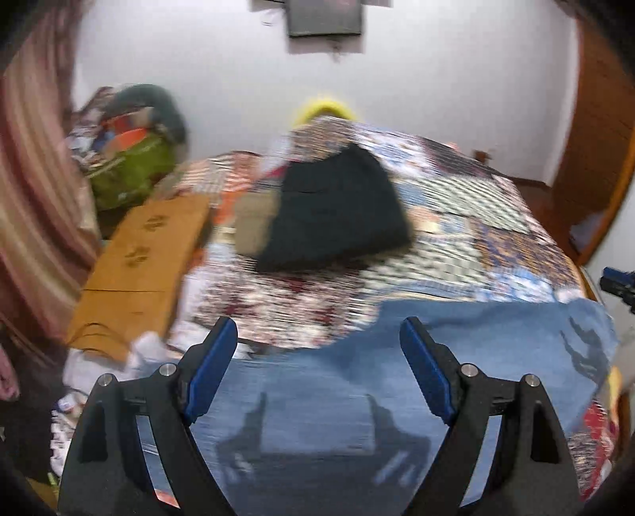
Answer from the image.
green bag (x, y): x=131, y=175
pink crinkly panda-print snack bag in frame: No.
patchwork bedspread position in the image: x=456, y=222
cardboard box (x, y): x=139, y=270
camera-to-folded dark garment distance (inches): 14.7
